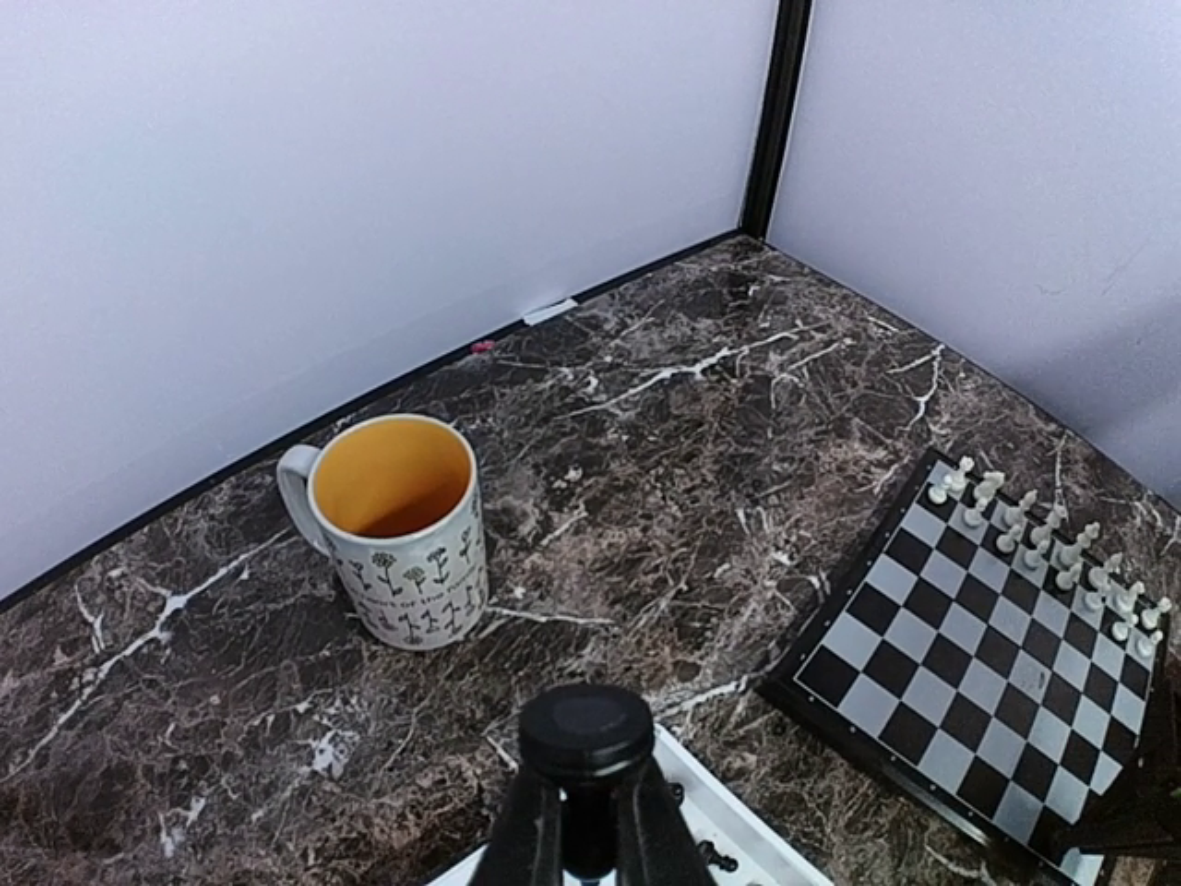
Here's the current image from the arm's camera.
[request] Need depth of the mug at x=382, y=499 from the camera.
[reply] It's about 36.3cm away.
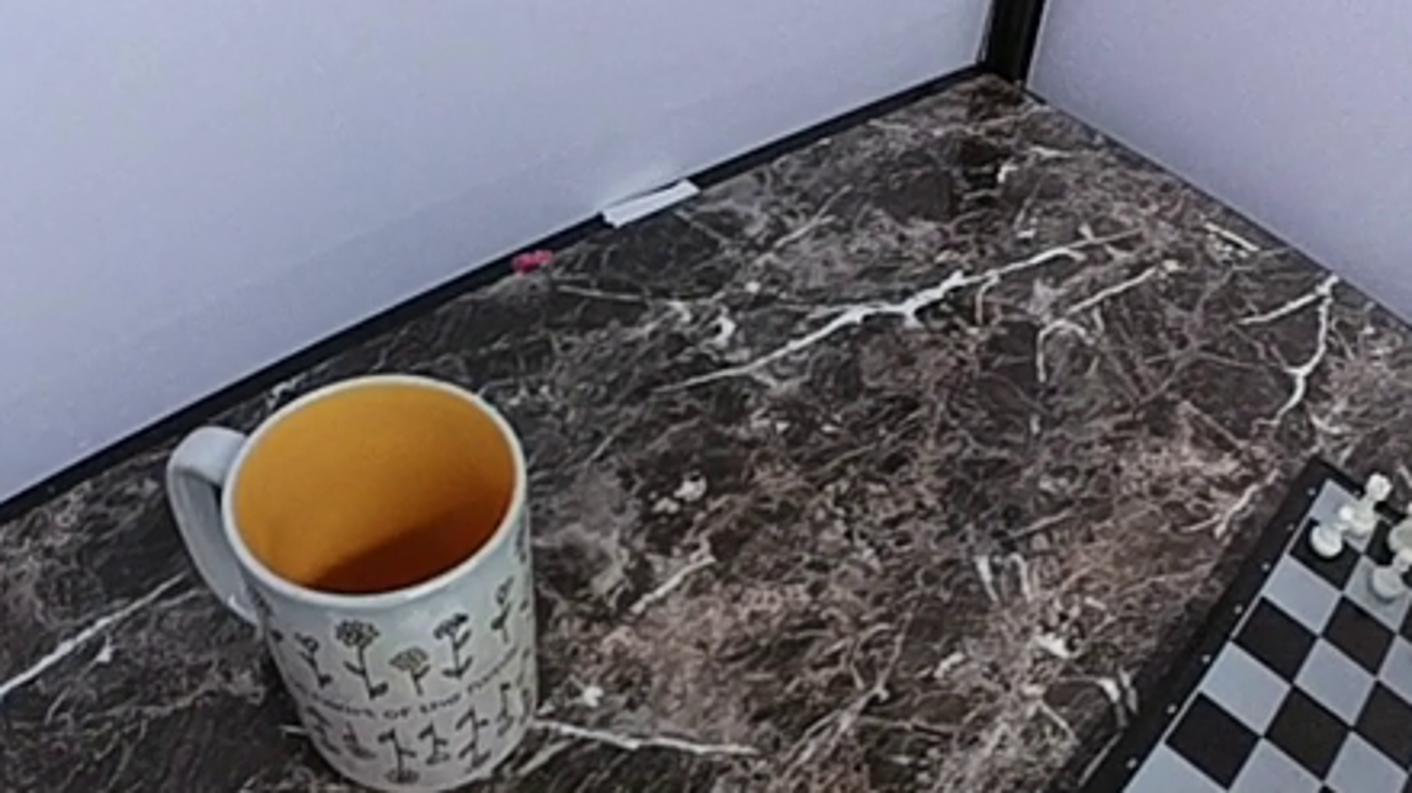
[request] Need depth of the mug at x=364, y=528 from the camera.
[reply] It's about 36.4cm away.
